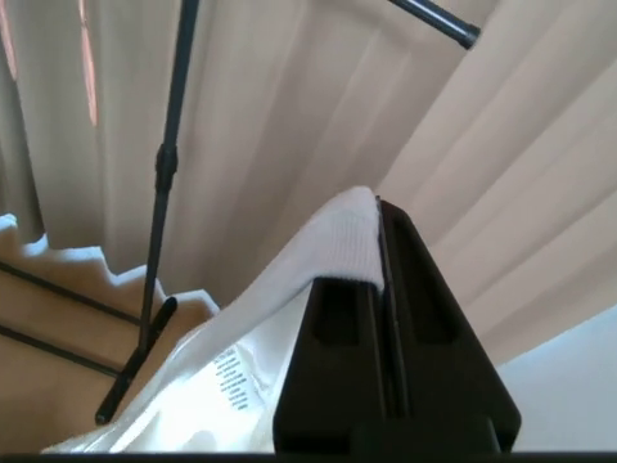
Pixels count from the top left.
Camera distance of the spot at (144, 236), in inches? 50.4
Out of the spot at (548, 383) and the spot at (399, 22), which is closer in? spot at (399, 22)
in the picture how much farther away the spot at (500, 350) is than the spot at (102, 43)
[inches] 13.9
The spot at (588, 224) and the spot at (197, 187): which of them is farther from the lens? spot at (197, 187)
